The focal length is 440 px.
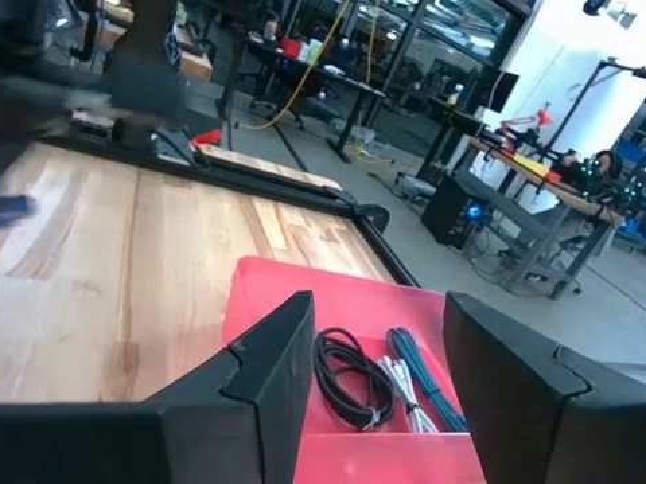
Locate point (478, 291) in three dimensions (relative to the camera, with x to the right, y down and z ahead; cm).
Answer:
(107.5, 33.8, 296.9)

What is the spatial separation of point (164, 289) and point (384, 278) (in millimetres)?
310

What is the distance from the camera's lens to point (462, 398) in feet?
0.301

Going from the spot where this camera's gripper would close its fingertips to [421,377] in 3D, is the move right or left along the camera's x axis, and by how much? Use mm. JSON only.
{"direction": "right", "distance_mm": 81}

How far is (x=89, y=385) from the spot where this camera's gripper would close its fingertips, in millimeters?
268

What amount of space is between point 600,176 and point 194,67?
2.873 m

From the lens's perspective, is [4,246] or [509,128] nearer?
[4,246]

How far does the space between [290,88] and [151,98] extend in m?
4.543

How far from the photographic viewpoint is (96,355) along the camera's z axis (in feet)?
1.056

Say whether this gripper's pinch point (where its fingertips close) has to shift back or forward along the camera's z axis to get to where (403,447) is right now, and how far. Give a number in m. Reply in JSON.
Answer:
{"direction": "forward", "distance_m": 0.175}

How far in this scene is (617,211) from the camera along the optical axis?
3068 millimetres

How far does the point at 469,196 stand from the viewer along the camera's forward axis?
339.5 cm

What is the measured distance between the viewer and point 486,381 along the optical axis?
8.0cm

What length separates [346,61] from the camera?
450.0cm

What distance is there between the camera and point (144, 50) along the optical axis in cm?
46.1

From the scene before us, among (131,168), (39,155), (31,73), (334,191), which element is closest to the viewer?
(31,73)

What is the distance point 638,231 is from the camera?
5.183 meters

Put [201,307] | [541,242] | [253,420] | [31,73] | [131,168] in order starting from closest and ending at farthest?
[253,420]
[31,73]
[201,307]
[131,168]
[541,242]

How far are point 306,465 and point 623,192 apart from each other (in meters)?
3.500

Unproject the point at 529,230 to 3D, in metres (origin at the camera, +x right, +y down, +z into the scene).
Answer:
(1.544, -0.086, 3.183)

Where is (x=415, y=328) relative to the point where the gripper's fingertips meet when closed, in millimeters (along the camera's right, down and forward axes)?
(88, 80, 381)

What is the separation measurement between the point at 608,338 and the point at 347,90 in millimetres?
3495

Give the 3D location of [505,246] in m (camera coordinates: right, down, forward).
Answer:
(1.576, 0.039, 3.696)

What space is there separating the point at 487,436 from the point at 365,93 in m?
4.779

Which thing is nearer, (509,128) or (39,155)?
(39,155)

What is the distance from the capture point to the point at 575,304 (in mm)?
3524

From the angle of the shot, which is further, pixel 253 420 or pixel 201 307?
pixel 201 307
